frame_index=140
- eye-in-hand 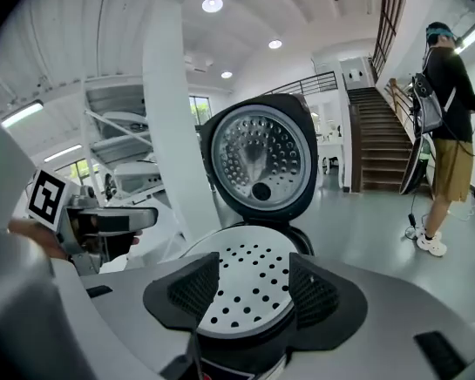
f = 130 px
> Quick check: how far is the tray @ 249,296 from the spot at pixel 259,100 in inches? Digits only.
13.1
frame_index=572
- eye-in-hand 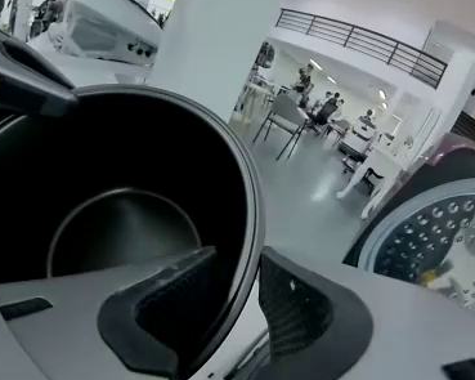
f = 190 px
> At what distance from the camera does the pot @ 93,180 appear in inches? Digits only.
6.9
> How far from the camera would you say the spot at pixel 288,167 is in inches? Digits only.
99.0
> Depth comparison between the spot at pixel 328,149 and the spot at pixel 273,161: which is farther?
spot at pixel 328,149
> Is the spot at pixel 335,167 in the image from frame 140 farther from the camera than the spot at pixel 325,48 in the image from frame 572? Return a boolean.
False
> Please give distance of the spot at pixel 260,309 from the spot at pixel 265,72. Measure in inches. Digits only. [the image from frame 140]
270.4
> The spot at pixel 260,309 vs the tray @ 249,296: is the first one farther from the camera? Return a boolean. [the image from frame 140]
False
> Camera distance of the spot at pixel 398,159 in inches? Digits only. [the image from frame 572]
72.9
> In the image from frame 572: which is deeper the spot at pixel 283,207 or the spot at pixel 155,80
spot at pixel 283,207
